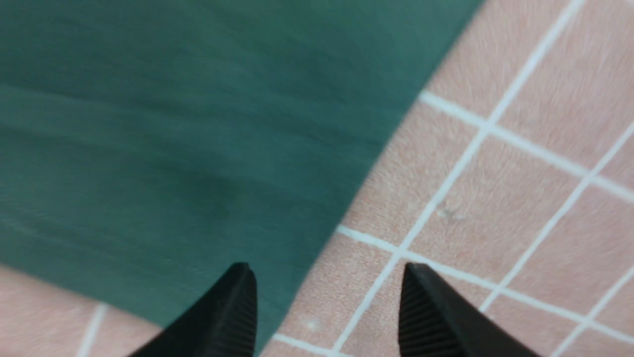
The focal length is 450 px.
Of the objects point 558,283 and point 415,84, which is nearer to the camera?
point 415,84

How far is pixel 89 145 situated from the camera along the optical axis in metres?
0.124

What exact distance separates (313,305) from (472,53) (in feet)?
0.307

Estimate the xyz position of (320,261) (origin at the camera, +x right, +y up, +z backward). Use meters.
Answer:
(0.001, -0.025, -0.146)

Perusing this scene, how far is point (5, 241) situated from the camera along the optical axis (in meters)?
0.134

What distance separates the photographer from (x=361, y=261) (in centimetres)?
14.7

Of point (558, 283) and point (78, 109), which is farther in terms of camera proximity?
point (558, 283)

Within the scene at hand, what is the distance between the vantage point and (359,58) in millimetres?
120

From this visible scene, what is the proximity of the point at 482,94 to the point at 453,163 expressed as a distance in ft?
0.070

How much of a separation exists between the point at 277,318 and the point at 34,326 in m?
0.079

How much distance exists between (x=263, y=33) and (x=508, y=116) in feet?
0.240

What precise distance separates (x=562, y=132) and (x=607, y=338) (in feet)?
0.298

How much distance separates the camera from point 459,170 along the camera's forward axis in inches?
5.36

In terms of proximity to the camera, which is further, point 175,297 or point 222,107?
point 175,297

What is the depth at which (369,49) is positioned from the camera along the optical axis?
0.120m

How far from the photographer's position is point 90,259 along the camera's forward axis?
0.452 ft

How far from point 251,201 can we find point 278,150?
18 millimetres

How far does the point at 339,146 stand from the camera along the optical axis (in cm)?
13.0

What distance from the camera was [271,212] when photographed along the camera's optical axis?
0.447ft

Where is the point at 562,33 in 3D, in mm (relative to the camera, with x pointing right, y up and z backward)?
(66, 41, -121)

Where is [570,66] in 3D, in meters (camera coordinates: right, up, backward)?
(0.070, 0.033, -0.125)
